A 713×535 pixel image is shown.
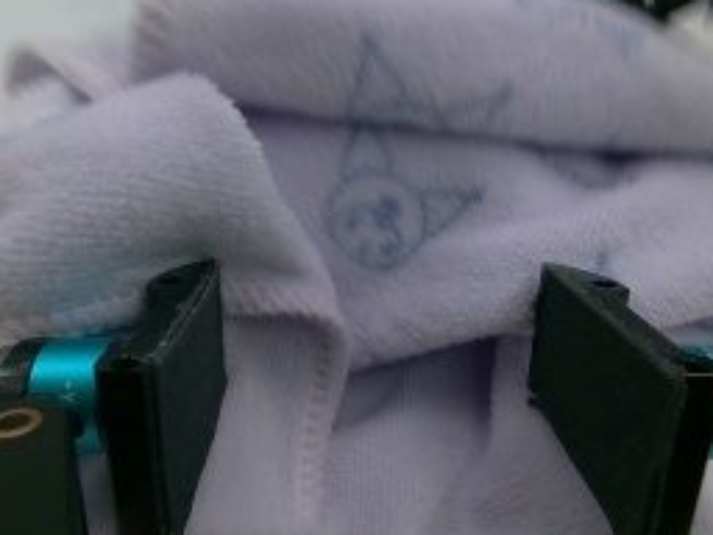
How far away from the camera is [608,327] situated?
0.282ft

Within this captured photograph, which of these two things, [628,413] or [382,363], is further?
[382,363]

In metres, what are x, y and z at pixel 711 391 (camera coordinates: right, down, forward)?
(0.041, 0.014, 0.072)

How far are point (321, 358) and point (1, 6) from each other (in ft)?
0.615

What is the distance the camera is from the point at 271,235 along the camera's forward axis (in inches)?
4.17

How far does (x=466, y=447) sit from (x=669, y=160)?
0.241 ft

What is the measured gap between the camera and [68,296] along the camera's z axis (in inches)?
3.64

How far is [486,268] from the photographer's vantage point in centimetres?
12.1

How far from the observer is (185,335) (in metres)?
0.080

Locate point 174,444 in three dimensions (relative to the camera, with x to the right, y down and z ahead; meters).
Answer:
(-0.023, 0.022, 0.075)

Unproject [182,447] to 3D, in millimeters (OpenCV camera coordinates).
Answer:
(-23, 24, 78)

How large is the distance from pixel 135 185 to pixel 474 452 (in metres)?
0.083

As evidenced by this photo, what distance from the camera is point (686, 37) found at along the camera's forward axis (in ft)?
0.920

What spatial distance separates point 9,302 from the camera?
0.089 meters

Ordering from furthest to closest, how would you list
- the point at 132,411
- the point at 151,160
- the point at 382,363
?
the point at 382,363 → the point at 151,160 → the point at 132,411

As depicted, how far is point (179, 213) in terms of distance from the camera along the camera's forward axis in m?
0.094

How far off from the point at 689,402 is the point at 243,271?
7.2 centimetres

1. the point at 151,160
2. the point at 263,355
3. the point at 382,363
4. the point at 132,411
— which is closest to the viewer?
the point at 132,411

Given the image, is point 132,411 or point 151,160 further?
point 151,160

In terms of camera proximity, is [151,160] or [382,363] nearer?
[151,160]

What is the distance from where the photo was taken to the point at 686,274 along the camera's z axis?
0.120 metres

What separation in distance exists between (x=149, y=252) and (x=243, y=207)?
0.67 inches

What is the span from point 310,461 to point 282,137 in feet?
0.209
